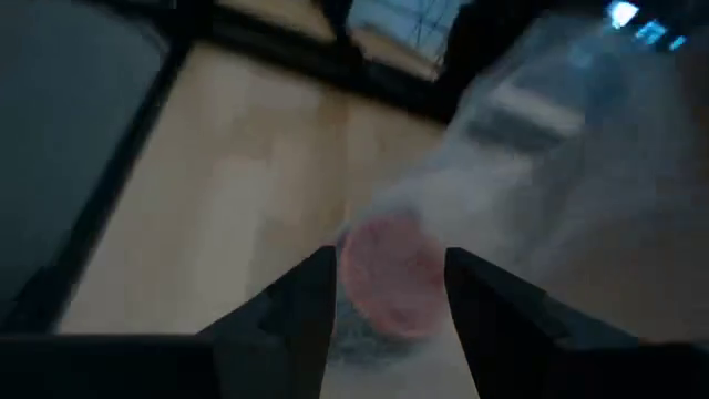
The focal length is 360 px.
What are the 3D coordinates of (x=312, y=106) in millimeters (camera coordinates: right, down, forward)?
(-56, -119, 455)

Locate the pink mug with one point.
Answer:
(388, 278)

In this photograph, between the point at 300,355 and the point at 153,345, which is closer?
the point at 153,345

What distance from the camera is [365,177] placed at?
0.428 meters

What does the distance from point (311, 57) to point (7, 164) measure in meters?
0.329

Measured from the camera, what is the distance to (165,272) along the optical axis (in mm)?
282

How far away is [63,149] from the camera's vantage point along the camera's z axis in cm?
30.0

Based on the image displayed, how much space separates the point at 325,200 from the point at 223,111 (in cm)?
15.0

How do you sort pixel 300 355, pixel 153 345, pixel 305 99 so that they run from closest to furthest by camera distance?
1. pixel 153 345
2. pixel 300 355
3. pixel 305 99

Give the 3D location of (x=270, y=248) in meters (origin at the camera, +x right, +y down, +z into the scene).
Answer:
(-0.079, 0.044, 0.331)

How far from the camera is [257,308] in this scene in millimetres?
66

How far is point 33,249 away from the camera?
25.2 cm

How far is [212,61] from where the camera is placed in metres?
0.425

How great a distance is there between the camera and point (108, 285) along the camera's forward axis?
261mm

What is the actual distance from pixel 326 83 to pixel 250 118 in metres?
0.133

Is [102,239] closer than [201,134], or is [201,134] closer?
[102,239]

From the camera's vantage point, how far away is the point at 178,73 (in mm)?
395

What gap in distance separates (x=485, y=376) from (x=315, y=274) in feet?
0.145
